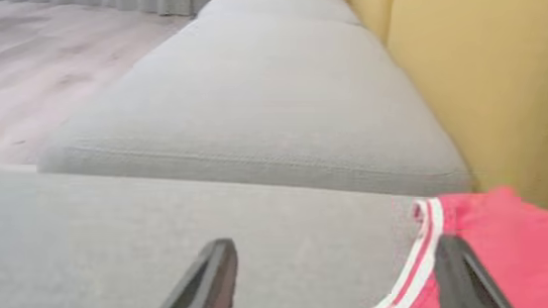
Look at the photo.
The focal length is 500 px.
Find the distance between the spot at pixel (133, 93) and the camera.
A: 17.1 cm
B: 73.5 cm
C: 45.2 cm
D: 27.8 cm
B

Quick one: depth of the spot at pixel (309, 138)?
A: 127.0 cm
B: 32.8 cm
C: 64.6 cm
C

How far is the spot at pixel (28, 89) from the spot at pixel (122, 48)?
A: 119.2 cm
B: 184.2 cm
C: 77.2 cm
C

Of the spot at pixel (156, 260) and the spot at pixel (28, 89), which is a longer way from the camera?
A: the spot at pixel (156, 260)
B: the spot at pixel (28, 89)
B

Compared with the spot at pixel (434, 52), is the spot at pixel (502, 133) farther from the camera?
A: Yes
B: No
B

